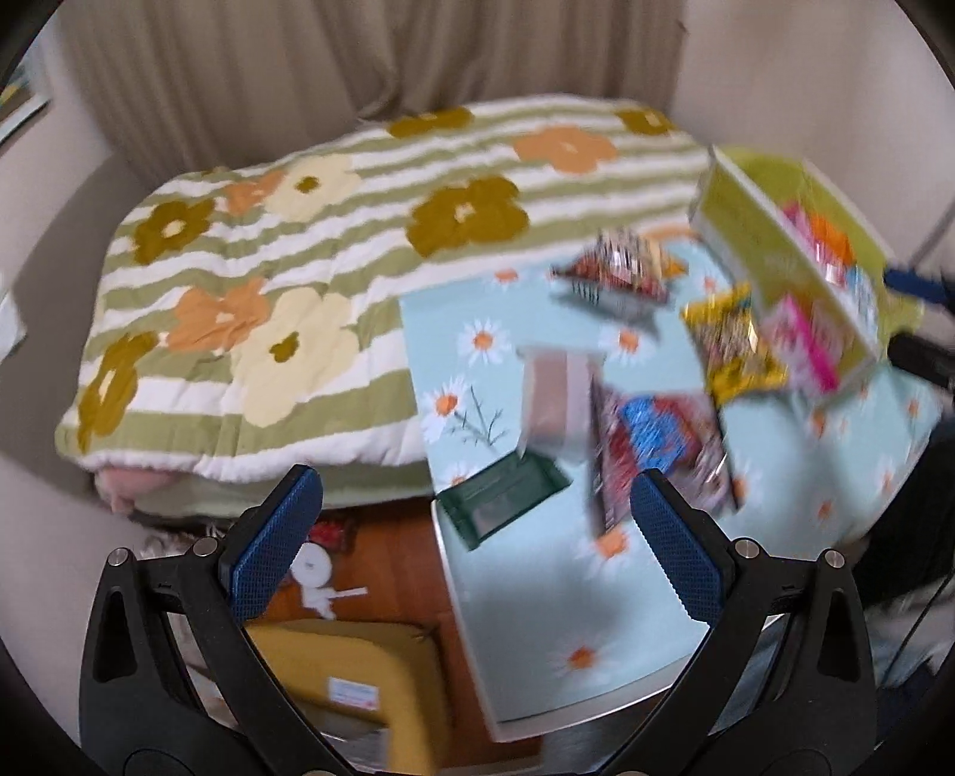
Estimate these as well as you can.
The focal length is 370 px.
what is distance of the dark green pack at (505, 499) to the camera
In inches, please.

10.8 in

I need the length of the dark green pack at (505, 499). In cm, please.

9.5 cm

